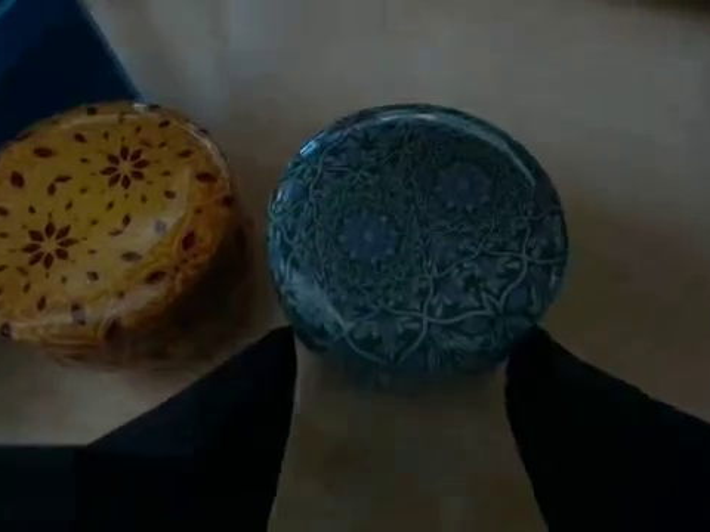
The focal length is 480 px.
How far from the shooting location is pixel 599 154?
0.161 metres

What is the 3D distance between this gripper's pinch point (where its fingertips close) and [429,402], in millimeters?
27

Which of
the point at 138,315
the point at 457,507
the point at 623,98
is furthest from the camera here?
the point at 623,98

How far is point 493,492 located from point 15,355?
135 mm

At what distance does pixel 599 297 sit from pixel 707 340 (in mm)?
30

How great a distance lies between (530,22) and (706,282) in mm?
117

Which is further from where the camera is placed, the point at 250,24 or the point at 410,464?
the point at 250,24

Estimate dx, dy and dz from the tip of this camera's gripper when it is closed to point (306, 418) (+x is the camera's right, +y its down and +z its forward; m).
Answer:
(-0.022, 0.021, 0.016)

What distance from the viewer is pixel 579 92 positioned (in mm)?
173

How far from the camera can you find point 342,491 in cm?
11.8

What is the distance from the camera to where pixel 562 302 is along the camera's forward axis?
0.139 meters

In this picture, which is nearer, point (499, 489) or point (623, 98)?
point (499, 489)

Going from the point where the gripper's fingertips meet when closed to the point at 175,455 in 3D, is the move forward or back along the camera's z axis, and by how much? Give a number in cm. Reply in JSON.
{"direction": "back", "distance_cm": 5.6}

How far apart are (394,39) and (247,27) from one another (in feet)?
0.192

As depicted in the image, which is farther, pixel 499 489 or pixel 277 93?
pixel 277 93

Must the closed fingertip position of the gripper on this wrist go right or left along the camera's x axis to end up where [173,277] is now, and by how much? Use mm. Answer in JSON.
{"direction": "left", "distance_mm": 46}

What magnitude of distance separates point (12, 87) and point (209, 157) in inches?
2.18

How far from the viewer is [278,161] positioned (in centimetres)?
16.2

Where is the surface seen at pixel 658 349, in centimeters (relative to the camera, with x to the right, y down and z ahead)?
(8.4, 2.3, 13.2)

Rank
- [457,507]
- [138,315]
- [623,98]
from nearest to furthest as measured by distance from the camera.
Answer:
1. [138,315]
2. [457,507]
3. [623,98]

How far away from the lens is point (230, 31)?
0.623ft

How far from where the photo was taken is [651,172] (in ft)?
0.517

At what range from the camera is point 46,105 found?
12.5cm

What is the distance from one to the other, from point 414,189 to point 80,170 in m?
0.075

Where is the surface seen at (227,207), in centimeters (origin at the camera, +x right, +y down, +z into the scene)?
(-2.8, -1.3, 10.5)

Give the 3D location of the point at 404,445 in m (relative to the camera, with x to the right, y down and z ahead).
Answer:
(0.013, 0.046, 0.123)

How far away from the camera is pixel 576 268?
14.3 centimetres
